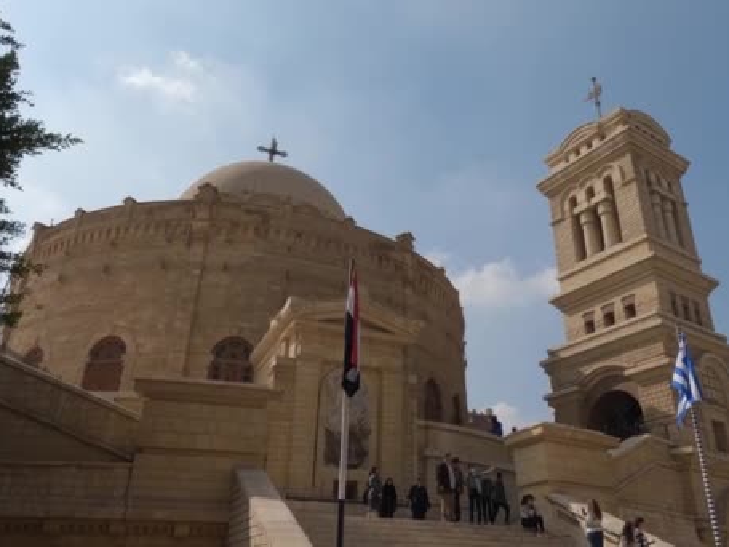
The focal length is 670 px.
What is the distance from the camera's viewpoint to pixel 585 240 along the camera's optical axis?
30164 millimetres

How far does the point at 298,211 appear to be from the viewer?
27825 mm

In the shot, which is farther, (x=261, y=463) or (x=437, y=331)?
(x=437, y=331)

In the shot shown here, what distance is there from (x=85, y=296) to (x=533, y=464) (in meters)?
18.3

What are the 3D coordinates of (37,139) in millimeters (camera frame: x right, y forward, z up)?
(-4573, 9625, 1871)

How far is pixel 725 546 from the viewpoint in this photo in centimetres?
1990

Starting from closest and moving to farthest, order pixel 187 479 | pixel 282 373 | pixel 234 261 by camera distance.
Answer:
pixel 187 479, pixel 282 373, pixel 234 261

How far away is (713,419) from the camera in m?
24.1

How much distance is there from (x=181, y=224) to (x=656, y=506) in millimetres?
19368

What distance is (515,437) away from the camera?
14.9m

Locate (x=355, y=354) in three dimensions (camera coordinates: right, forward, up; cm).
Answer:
(-12, 978, -117)

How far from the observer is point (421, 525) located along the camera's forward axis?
1123 centimetres

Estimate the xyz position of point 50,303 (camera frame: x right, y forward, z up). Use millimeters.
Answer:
(-11920, 26087, -1124)

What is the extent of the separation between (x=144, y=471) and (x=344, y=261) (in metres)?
18.2

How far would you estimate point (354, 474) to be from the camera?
56.4 feet

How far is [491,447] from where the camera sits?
70.9ft

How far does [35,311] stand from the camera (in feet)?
86.2

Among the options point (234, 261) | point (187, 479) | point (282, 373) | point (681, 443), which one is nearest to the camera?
point (187, 479)

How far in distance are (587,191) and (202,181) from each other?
749 inches

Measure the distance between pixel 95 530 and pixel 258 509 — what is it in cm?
272

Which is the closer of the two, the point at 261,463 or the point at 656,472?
the point at 261,463

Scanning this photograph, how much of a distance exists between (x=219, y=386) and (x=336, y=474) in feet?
22.7

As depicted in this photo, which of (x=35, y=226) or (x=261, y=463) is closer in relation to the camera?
(x=261, y=463)
